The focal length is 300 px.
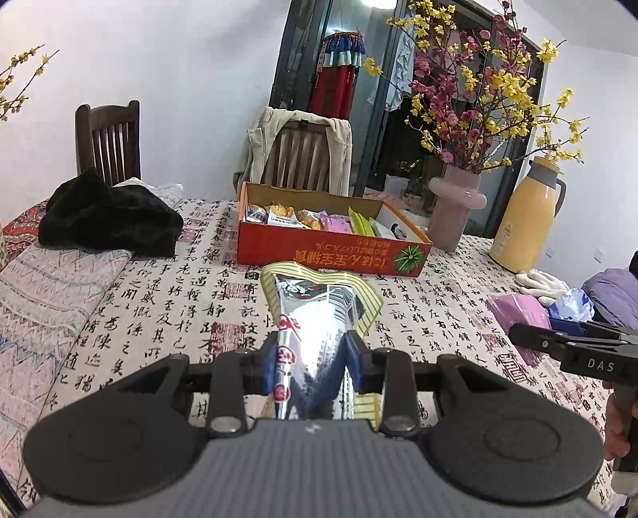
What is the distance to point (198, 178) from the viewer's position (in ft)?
5.748

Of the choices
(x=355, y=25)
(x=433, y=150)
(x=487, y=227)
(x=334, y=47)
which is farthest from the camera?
(x=487, y=227)

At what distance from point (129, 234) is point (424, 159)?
407.8 cm

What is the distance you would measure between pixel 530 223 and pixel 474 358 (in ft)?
1.516

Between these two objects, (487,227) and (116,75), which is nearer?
(116,75)

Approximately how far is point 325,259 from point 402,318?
146 millimetres

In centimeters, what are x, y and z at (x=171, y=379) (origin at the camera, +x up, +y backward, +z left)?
(-3.4, -7.7, 4.2)

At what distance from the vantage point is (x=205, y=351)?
278mm

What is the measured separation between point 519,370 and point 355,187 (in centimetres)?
193.9

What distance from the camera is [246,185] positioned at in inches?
23.04

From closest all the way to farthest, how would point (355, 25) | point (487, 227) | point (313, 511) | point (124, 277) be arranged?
point (313, 511)
point (124, 277)
point (355, 25)
point (487, 227)

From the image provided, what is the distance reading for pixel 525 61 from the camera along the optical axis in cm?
43.9

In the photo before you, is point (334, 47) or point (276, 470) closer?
point (276, 470)

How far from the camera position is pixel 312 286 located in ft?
0.552

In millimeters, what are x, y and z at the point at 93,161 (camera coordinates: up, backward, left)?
(302, -658, 646)

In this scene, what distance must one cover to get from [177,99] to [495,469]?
191.3 cm

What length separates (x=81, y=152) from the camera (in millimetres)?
608

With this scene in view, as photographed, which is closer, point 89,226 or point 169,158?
point 89,226

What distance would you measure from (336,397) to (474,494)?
0.312 feet

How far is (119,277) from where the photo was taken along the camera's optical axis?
0.341 m

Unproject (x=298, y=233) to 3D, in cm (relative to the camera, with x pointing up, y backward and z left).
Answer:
(4.4, -42.4, 2.2)

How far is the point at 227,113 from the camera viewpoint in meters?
1.622

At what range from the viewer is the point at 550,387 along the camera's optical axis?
297 mm
